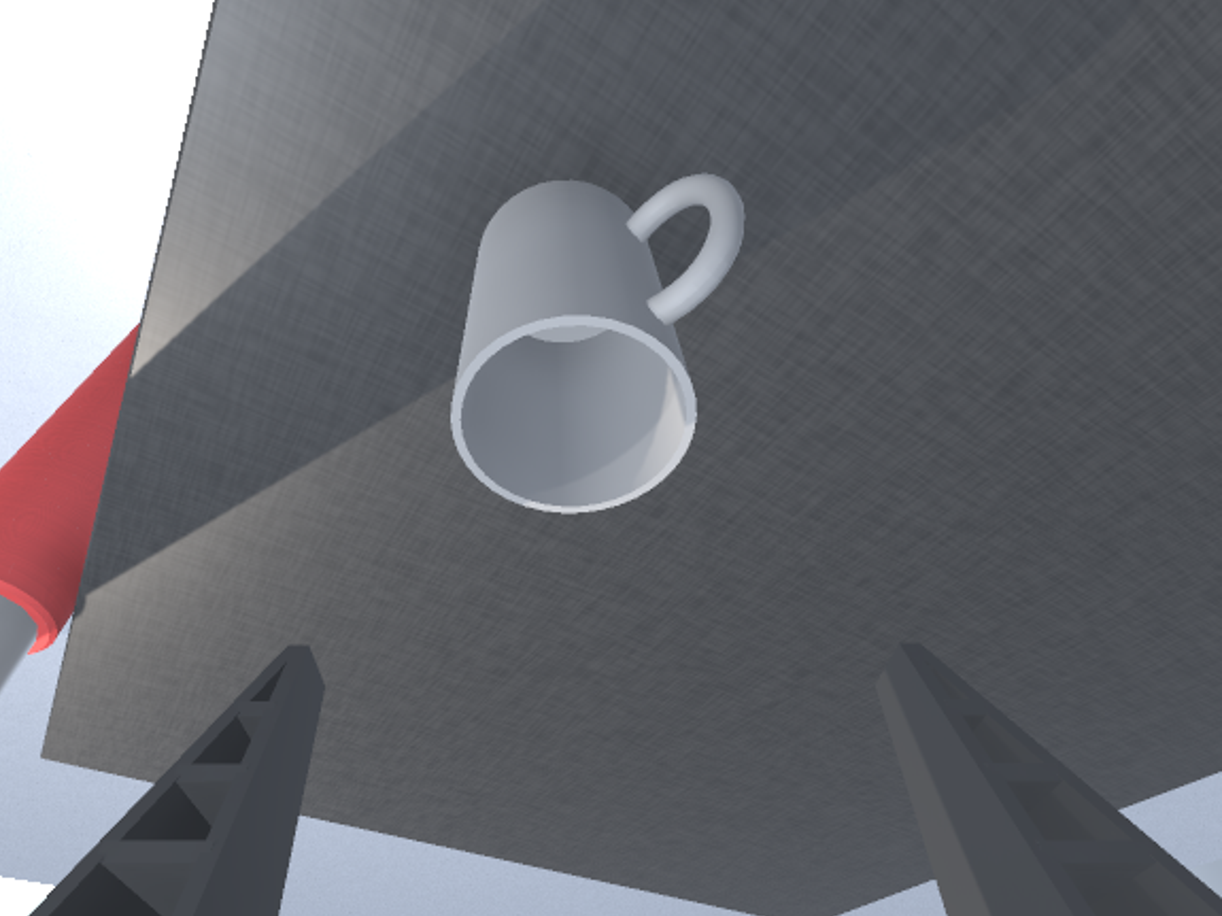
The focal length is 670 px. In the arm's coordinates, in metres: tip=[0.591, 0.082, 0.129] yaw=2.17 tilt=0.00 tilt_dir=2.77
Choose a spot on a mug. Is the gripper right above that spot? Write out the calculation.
Mug: pixel (583, 381)
Spot straight below the gripper: (568, 243)
Error right in the picture ≈ 0.006 m
Error up in the picture ≈ -0.046 m
Picture right, in the arm's axes = (cos(yaw), sin(yaw)) = (cos(2.17), sin(2.17)) = (-0.564, 0.826)
Picture up, in the arm's axes = (-sin(yaw), cos(yaw)) = (-0.826, -0.564)
Move = error right * picture right + error up * picture up = 0.006 * (-0.564, 0.826) + (-0.046) * (-0.826, -0.564) = (0.035, 0.031) m
Target = tip + move = (0.591, 0.082) + (0.035, 0.031) = (0.626, 0.113) m
Length of the move = sqrt(0.035^2 + 0.031^2) = 0.047 m
Lined up (within 0.02 m)? 0.047 >= 0.02, so no
